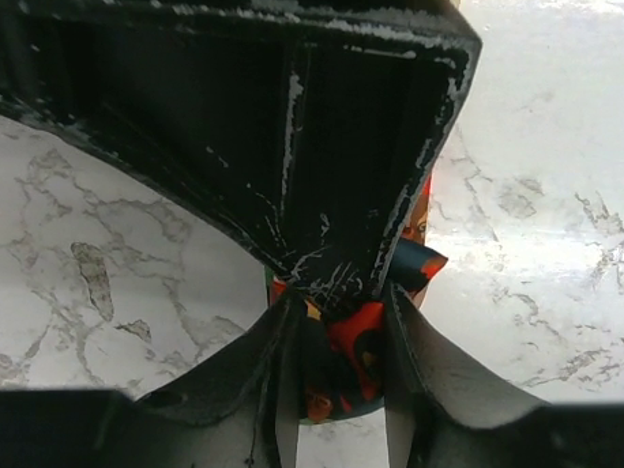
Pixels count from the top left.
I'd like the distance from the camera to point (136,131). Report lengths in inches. Approximately 3.7 inches.
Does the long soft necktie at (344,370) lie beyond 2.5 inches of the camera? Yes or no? Yes.
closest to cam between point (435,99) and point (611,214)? Closer: point (435,99)
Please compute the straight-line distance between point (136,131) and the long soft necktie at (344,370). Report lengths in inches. The distance is about 3.1 inches.
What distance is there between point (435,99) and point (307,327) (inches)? It's about 3.1 inches.
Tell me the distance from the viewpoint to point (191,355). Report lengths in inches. Depth: 7.0 inches.
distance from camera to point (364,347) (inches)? Point (364,347) sits about 5.2 inches away.
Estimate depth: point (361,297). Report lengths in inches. About 4.8 inches.
